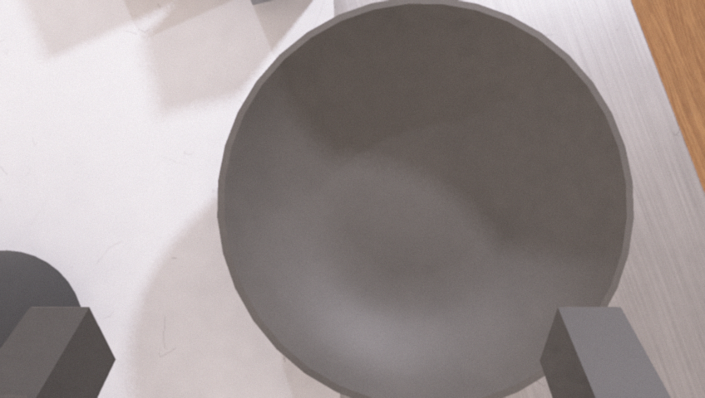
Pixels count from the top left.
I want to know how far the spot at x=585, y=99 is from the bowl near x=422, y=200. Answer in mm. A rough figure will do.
86 mm
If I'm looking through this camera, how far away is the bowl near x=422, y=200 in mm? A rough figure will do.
244 mm
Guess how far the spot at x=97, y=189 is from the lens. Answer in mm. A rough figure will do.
247 mm
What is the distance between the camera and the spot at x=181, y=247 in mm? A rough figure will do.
246 mm
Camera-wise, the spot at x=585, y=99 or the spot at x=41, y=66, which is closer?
the spot at x=585, y=99
